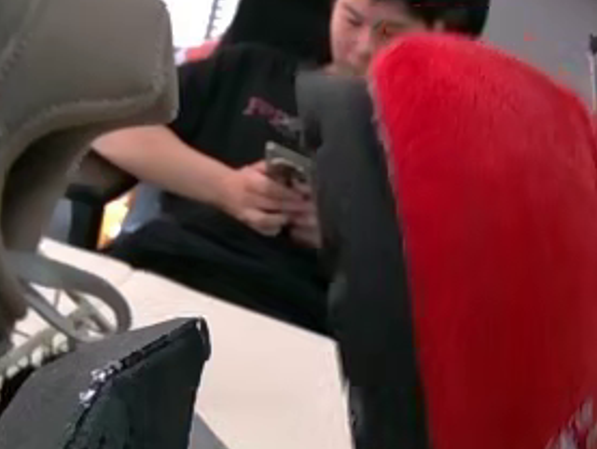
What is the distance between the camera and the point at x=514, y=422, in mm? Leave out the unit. 101
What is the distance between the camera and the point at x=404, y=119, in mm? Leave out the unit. 103
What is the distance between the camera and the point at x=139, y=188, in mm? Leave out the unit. 1203
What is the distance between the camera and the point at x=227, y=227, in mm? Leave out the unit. 1141
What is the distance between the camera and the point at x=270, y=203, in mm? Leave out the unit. 1100
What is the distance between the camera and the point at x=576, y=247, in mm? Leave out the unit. 105
